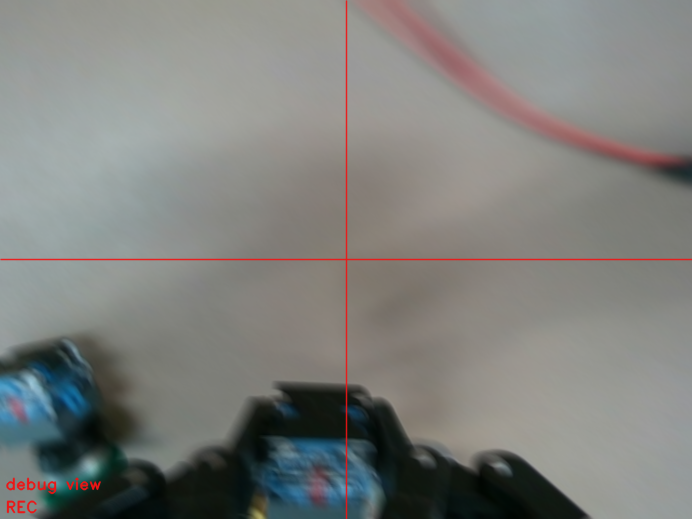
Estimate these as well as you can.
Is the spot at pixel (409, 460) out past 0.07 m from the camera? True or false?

true

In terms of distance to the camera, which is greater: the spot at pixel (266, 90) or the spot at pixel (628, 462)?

spot at pixel (628, 462)

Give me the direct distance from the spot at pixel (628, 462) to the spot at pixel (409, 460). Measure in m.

0.179

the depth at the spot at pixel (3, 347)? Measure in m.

0.213

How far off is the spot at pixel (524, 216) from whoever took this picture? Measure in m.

0.172

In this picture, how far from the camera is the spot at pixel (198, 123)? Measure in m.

0.164

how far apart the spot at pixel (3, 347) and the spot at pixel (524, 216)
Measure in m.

0.260

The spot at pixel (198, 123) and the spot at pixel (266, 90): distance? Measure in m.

0.030

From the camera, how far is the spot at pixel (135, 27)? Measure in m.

0.151

